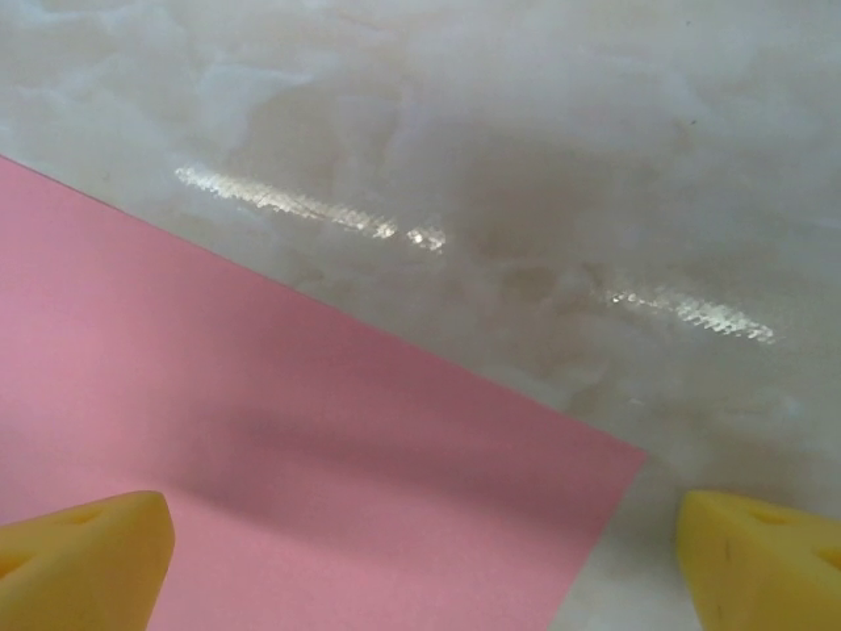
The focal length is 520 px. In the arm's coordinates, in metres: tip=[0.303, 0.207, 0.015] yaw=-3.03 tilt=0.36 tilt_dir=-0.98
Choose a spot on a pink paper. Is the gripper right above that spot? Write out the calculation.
Pink paper: at (358, 485)
Going straight down, the gripper lands at: (430, 499)
Error right in the image ≈ -0.015 m
Error up in the image ≈ 0.002 m
Image right, in the arm's axes = (cos(yaw), sin(yaw)) = (cos(-3.03), sin(-3.03)) = (-0.994, -0.111)
Image up, in the arm's axes = (-sin(yaw), cos(yaw)) = (0.111, -0.994)
Move = error right · image right + error up · image up = -0.015 · (-0.994, -0.111) + 0.002 · (0.111, -0.994) = (0.015, 0.000) m
Goal = tip + move = (0.303, 0.207) + (0.015, 0.000) = (0.318, 0.207) m
Distance to move = √(0.015² + 0.000²) = 0.015 m
Lined up (within 0.02 m)? 0.015 < 0.02, so yes
